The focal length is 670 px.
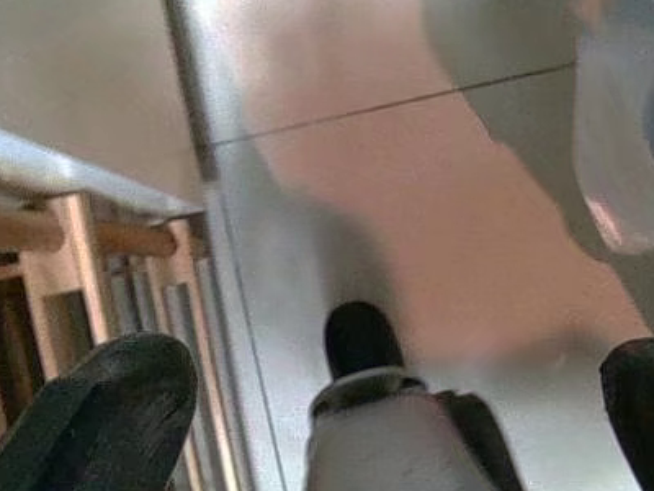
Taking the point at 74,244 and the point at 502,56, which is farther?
the point at 502,56

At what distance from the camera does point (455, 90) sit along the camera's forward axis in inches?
24.84

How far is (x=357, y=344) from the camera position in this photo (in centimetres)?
61.8

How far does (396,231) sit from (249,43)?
0.742ft

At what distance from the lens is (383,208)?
2.123 ft

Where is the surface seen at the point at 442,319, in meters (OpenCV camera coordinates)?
(0.114, 0.074, 0.639)

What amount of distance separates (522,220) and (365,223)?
0.151 m

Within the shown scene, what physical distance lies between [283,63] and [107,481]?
1.957 feet

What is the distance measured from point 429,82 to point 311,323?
25.4cm

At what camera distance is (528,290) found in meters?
0.620

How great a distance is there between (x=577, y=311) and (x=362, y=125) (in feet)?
0.905

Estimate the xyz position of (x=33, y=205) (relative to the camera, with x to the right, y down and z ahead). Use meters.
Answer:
(-0.158, -0.021, 0.361)

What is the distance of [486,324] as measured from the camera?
0.627m

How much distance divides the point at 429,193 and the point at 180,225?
0.236 m

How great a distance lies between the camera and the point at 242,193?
66.2cm

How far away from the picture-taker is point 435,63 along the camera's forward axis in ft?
2.010

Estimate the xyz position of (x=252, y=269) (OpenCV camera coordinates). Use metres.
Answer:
(-0.072, 0.024, 0.651)

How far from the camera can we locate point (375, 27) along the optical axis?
618 mm

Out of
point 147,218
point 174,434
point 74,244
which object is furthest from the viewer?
point 147,218

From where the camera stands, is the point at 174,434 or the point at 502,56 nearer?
the point at 174,434

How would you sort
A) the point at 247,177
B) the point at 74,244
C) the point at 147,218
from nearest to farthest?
the point at 74,244, the point at 147,218, the point at 247,177

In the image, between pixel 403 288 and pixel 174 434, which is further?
pixel 403 288

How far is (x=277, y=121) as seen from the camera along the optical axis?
65.0 cm
